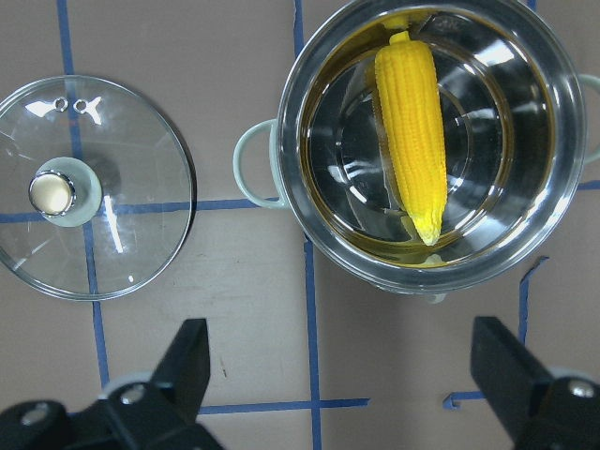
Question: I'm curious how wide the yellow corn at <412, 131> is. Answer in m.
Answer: 0.047 metres

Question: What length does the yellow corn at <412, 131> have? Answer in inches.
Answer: 7.4 inches

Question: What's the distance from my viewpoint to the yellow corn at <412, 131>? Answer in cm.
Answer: 37.2 centimetres

